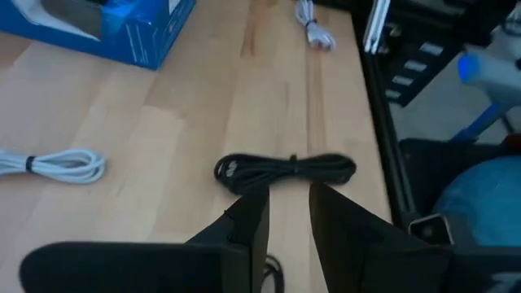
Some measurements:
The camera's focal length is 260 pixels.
**Question:** Tell me the along-axis distance from the gripper's tips to the blue box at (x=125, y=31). Use a full sentence.
**Answer:** Along where the gripper points, the separation between its tips and the blue box is 0.216 meters.

**Question:** Which side would I find the blue box on relative to my fingers, left or right? Tell me briefly.
**Answer:** The blue box is positioned to the gripper's left.

**Question:** In the end effector frame, what up/down move lines me up with the blue box? Use a full sentence.
**Answer:** In the gripper's frame, the blue box sits relative to its pointing line, up or down, at 0.080 meters up.

